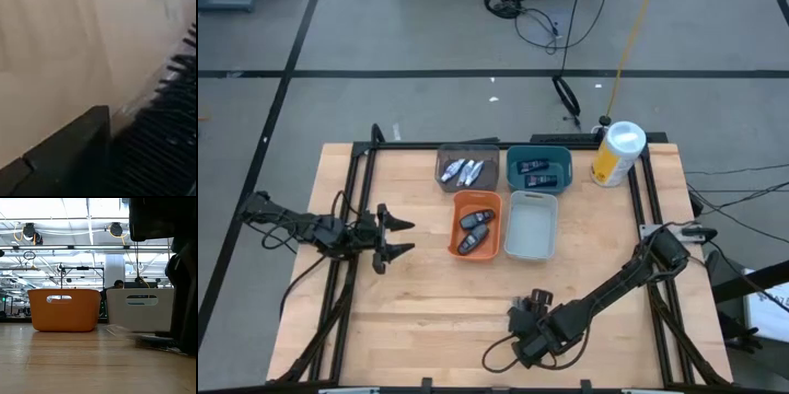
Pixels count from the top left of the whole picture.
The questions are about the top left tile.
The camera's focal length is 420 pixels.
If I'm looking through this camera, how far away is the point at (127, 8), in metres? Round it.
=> 0.12 m.
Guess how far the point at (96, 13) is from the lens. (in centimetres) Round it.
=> 12 cm.
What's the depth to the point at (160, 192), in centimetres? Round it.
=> 11 cm.
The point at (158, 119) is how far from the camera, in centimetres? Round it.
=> 11 cm.
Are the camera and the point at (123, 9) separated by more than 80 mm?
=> Yep.
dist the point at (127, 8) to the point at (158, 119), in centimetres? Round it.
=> 3 cm.
